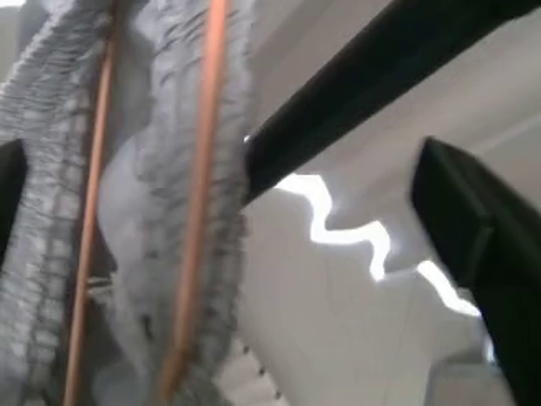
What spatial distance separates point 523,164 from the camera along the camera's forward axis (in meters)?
1.052

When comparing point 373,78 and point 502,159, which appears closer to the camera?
point 373,78

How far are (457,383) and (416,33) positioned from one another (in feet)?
4.646

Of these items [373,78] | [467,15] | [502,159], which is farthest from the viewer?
[502,159]

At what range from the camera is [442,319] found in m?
1.530

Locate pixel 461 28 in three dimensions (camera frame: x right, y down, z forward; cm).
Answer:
(3.6, -3.4, 10.7)

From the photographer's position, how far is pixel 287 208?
1.384 metres

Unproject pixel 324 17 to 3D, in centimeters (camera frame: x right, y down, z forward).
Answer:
(9.1, -32.3, 92.6)

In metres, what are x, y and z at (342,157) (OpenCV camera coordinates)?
(0.158, -0.106, 1.248)

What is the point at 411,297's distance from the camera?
150.3 centimetres

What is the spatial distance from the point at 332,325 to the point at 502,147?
581 mm

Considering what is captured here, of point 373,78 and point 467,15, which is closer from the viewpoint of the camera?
point 467,15

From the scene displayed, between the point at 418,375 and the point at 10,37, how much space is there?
1.302 m

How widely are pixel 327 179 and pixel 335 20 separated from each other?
0.493 metres

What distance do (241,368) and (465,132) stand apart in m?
0.598

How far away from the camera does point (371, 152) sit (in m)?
1.197

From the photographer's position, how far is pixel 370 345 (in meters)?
1.394

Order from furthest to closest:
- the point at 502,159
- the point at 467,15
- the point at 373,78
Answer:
the point at 502,159 → the point at 373,78 → the point at 467,15

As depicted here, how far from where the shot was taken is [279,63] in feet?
3.457

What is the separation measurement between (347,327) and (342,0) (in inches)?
31.76

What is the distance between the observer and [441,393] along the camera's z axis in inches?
55.13

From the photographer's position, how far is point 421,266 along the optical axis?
1.524 meters

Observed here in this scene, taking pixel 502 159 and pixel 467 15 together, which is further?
pixel 502 159
